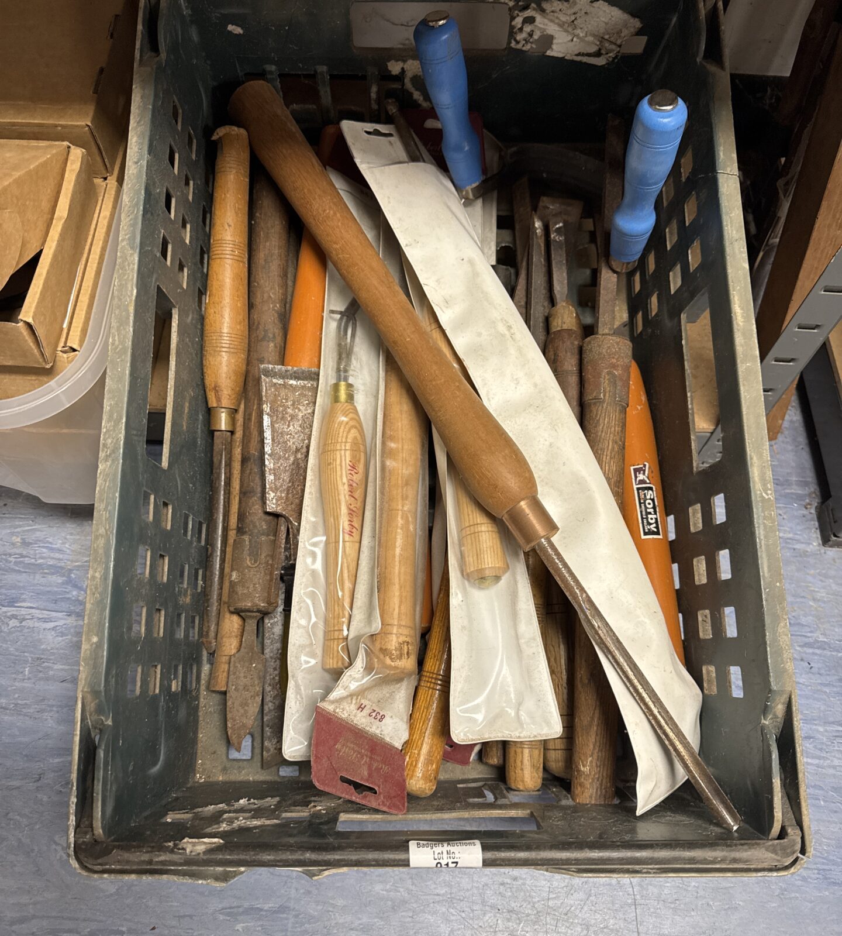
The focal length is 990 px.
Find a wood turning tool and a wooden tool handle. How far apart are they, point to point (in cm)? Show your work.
Wood turning tool: pixel (447, 402), depth ≈ 64.1 cm
Wooden tool handle: pixel (590, 668), depth ≈ 67.6 cm
Difference across the image ≈ 20.5 cm
Depth difference = 67.6 − 64.1 = 3.5 cm
Total distance = √(difference across the image² + depth difference²) = √(20.5² + 3.5²) = 20.8 cm
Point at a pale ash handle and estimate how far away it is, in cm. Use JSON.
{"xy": [397, 524], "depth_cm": 66.8}
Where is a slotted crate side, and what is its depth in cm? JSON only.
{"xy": [131, 472], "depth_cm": 62.7}
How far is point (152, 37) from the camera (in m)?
0.67
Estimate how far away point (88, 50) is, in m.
0.74
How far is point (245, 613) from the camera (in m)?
0.72
